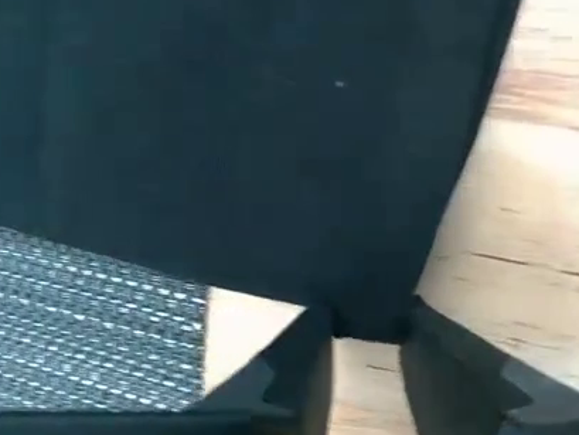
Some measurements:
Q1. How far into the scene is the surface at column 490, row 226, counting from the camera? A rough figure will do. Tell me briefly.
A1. The range from the camera to the surface at column 490, row 226 is 9 cm.

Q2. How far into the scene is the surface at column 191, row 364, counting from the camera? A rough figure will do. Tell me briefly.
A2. The range from the camera to the surface at column 191, row 364 is 12 cm.

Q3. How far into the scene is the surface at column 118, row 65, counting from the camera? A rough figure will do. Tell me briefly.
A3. The range from the camera to the surface at column 118, row 65 is 11 cm.

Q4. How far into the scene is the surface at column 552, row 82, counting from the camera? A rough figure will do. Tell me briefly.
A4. The range from the camera to the surface at column 552, row 82 is 8 cm.

